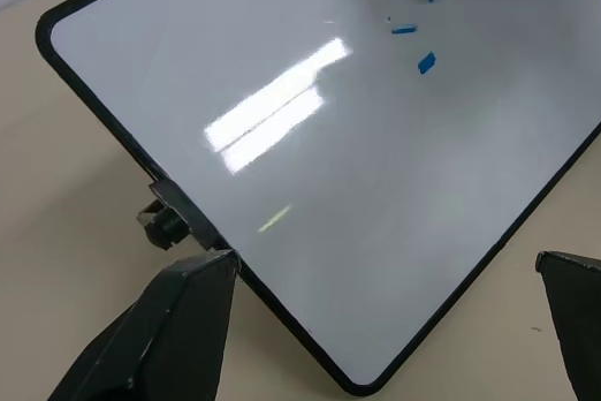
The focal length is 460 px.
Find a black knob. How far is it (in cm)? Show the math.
Pixel: (162, 221)
Endpoints: (148, 238), (176, 212)
Size in the image = √((176 − 148)² + (238 − 212)²) = 38 px
True size ≈ 1.1 cm
Depth = focal length × true size / size in the image = 460 × 1.1 / 38 = 13.3 cm
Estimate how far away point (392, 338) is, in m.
0.158
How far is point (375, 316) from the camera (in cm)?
15.7
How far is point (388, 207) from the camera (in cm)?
16.5
